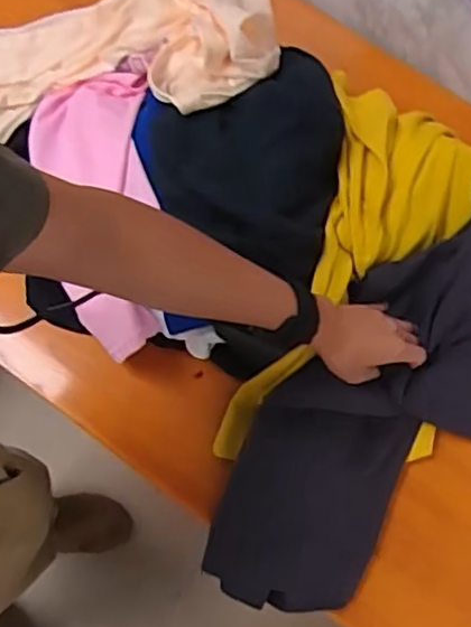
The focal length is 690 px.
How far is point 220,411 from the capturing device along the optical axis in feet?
2.395

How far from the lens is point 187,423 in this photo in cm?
72.2

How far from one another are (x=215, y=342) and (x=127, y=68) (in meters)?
0.304

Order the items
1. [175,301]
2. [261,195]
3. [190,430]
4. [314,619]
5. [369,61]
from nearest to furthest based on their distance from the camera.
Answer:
[175,301] < [261,195] < [190,430] < [369,61] < [314,619]

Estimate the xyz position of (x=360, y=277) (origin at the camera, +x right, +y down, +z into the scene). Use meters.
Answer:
(0.129, -0.037, 0.702)

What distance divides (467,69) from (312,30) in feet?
0.713

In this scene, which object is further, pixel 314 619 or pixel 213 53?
pixel 314 619

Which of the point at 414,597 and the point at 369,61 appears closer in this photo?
the point at 414,597

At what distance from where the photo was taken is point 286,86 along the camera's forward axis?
0.664 metres

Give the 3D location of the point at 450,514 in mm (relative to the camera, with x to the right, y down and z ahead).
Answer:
(227, 213, 719)

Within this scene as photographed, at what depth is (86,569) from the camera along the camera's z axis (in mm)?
1358

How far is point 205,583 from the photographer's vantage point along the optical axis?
134.7 centimetres

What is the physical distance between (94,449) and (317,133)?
87.2 cm

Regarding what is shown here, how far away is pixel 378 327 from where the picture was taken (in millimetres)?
643

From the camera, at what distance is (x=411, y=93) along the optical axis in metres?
0.858

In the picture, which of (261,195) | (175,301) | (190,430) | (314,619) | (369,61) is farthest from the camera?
(314,619)

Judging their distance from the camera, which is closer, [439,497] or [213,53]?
[213,53]

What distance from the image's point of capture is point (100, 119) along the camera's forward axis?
0.728 m

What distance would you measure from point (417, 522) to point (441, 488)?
0.146 feet

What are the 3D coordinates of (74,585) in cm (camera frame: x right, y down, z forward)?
(-31.6, 53.4, 135.3)

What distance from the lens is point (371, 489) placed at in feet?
2.195

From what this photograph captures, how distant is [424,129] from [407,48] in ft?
0.570

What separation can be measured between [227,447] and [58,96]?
1.396 feet
